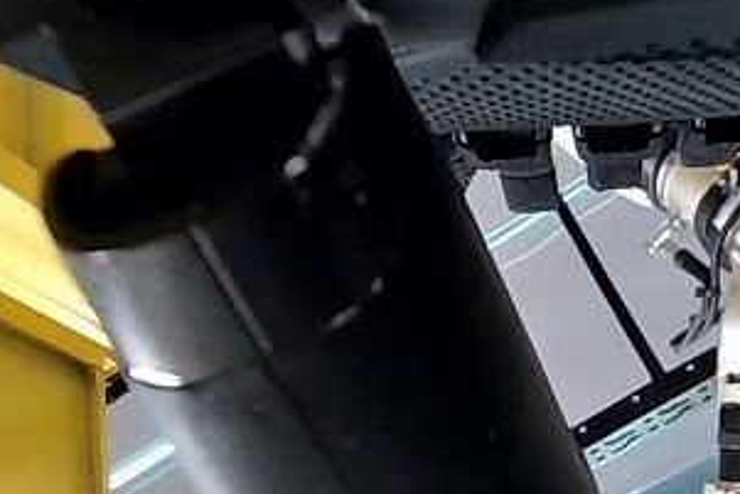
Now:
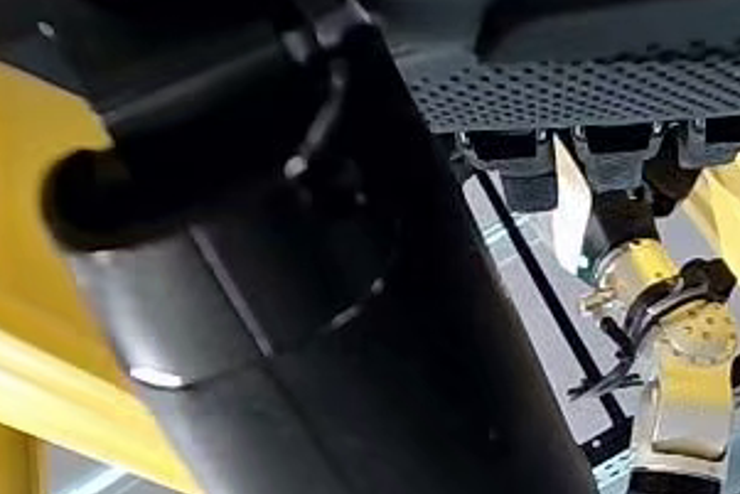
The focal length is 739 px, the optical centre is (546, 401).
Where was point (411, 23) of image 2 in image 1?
on the gripper
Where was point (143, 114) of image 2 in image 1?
on the gripper
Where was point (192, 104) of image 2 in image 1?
on the gripper
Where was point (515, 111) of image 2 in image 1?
on the gripper
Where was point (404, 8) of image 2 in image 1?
on the gripper
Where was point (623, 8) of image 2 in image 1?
on the gripper
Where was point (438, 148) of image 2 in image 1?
on the gripper
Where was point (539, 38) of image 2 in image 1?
on the gripper
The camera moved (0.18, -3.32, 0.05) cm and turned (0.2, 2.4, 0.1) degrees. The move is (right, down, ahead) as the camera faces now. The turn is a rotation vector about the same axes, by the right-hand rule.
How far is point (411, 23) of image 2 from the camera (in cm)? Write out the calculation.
Same point in image 1: it moves with the camera, so can't triangulate
Depth ≈ 5.6 cm
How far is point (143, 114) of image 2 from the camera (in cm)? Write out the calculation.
Same point in image 1: it moves with the camera, so can't triangulate
Depth ≈ 4.8 cm
